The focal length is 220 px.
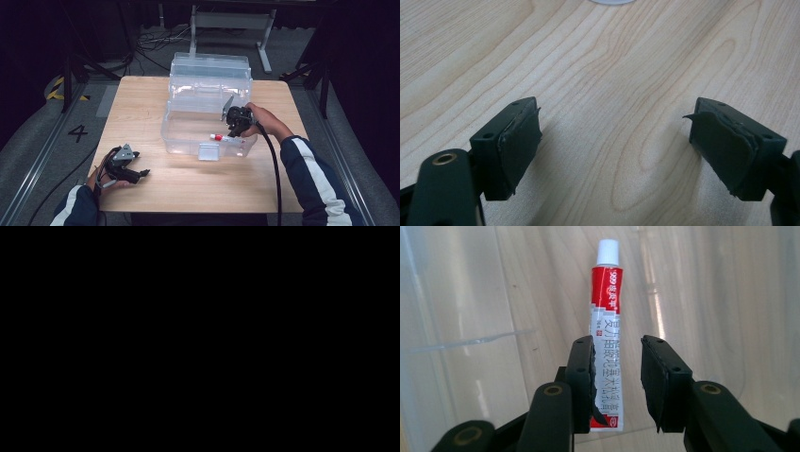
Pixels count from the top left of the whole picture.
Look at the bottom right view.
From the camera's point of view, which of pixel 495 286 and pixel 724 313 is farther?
pixel 724 313

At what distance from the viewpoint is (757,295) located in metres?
0.18

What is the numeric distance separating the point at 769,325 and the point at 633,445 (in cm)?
14.9

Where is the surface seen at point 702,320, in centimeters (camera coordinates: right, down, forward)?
(8.1, -1.5, 17.4)

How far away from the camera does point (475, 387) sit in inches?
6.25

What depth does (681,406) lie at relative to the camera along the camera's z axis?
7.4 cm

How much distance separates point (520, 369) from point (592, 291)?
7.7cm

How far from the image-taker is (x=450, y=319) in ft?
0.50

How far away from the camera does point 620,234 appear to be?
160 millimetres

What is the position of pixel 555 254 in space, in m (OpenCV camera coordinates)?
(-0.031, -0.060, 0.157)

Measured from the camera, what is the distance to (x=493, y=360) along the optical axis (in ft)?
0.52

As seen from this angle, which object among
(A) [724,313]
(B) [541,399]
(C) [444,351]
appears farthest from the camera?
(A) [724,313]

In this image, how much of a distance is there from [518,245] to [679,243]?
0.12 m

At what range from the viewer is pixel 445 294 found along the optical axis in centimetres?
15.1

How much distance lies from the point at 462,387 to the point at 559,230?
131 millimetres

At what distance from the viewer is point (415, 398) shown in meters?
0.15

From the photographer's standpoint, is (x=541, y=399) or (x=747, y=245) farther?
(x=747, y=245)
